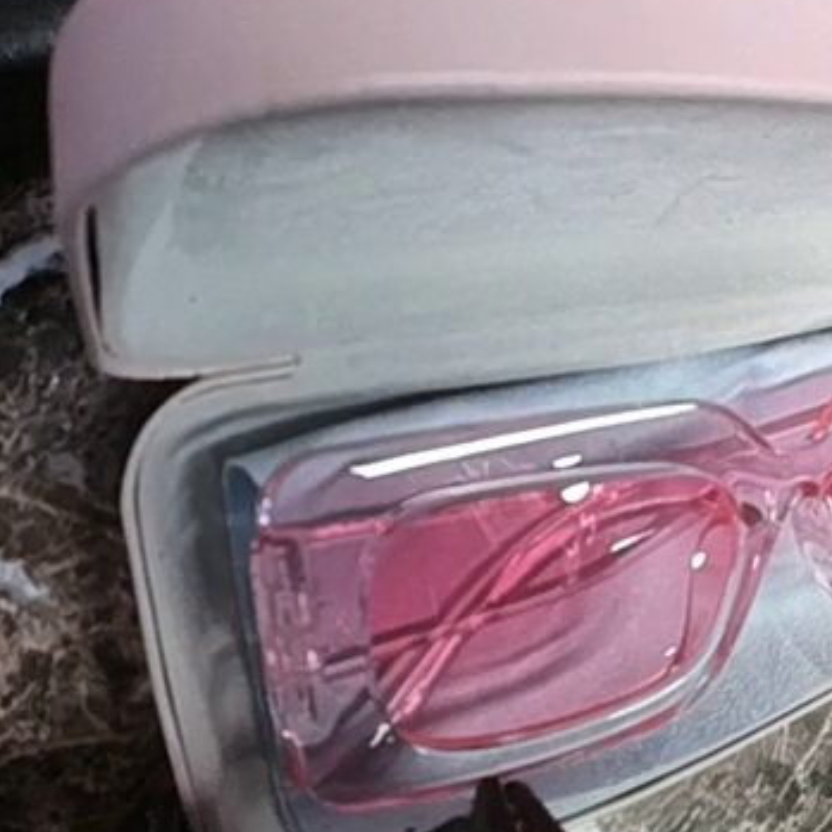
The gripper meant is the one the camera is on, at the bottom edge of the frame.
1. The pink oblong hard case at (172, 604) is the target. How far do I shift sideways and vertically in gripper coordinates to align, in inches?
0.7 inches to the left; 1.1 inches up
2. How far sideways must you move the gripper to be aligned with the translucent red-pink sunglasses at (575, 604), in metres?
0.030 metres to the right
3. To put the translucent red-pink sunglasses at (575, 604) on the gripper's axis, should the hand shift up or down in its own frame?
up
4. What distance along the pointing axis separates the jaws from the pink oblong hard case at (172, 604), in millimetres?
approx. 10 millimetres
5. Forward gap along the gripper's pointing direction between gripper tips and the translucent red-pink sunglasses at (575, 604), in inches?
approx. 0.6 inches
